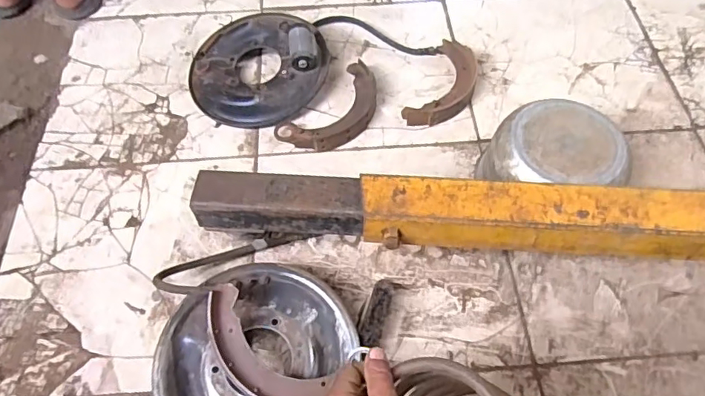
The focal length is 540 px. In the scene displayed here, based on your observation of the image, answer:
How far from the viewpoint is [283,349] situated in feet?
2.544

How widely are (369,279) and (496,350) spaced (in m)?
0.212

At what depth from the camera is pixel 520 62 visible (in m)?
1.065

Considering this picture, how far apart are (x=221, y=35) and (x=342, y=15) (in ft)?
0.875

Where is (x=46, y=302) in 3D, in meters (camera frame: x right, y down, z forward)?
(-0.469, 0.161, 0.820)

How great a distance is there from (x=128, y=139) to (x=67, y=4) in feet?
1.237

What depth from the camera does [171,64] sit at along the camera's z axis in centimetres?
108.3

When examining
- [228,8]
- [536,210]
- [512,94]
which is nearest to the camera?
[536,210]

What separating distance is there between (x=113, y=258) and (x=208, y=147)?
0.841ft

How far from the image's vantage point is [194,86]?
40.80 inches

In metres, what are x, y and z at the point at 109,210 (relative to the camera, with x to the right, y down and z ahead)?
(-0.413, 0.021, 0.910)

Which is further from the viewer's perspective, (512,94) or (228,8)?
(228,8)

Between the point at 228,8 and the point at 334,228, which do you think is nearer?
the point at 334,228

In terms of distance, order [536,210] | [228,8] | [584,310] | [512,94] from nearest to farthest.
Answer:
[536,210] < [584,310] < [512,94] < [228,8]

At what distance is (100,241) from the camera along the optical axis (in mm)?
877

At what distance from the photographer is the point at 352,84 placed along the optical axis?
103.4 centimetres

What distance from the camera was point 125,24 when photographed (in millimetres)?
1139

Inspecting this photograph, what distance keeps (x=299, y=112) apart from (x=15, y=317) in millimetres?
568

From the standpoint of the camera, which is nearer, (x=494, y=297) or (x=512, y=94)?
(x=494, y=297)

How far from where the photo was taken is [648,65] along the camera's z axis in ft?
3.495

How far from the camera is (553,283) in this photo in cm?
82.2

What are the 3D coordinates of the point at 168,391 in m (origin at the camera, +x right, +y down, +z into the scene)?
(-0.243, 0.255, 0.706)

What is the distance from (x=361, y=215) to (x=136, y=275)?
0.380 metres
